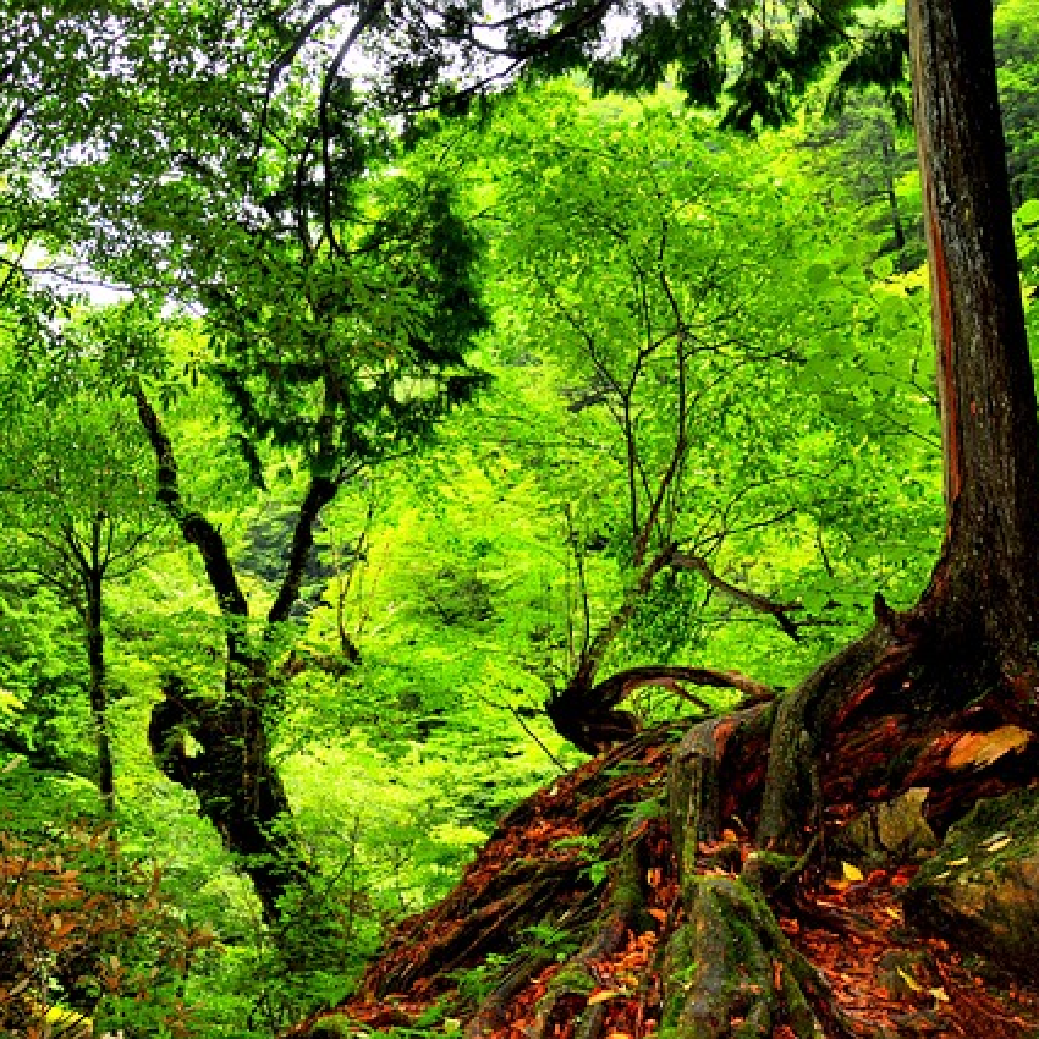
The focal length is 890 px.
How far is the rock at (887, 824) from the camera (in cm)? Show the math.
Endpoints: (835, 842), (927, 802)
Physical size ~ 32.2 cm
Size in pixels = sqrt((927 - 835)**2 + (842 - 802)**2) = 100 px
Depth = focal length * physical size / size in pixels = 890 * 32.2 / 100 = 286.6 cm
